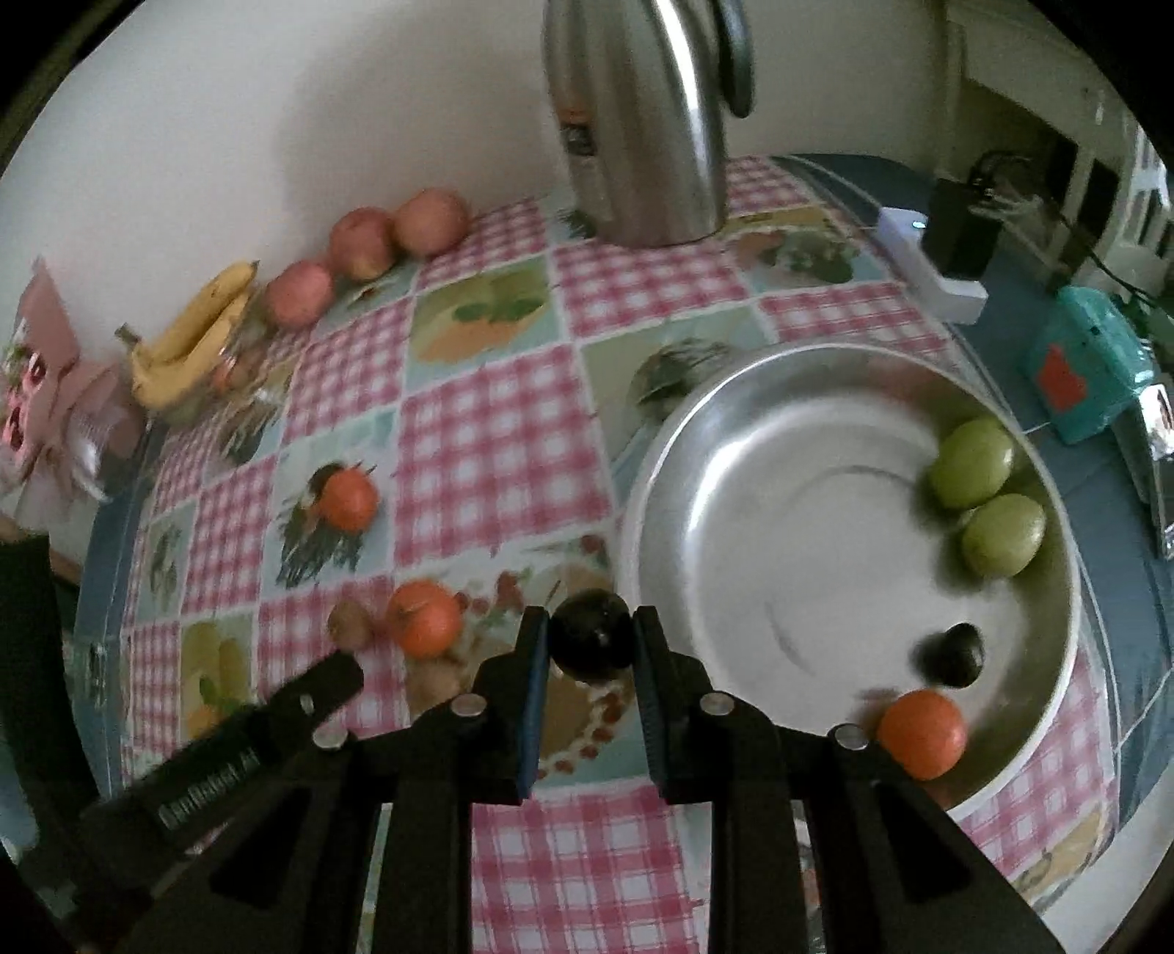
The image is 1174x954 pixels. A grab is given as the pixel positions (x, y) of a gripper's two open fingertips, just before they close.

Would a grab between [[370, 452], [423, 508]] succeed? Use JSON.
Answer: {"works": false, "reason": "slips"}

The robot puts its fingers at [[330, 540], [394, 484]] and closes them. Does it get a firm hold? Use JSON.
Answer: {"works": true}

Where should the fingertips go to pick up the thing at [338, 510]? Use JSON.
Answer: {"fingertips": [[359, 553], [363, 467]]}

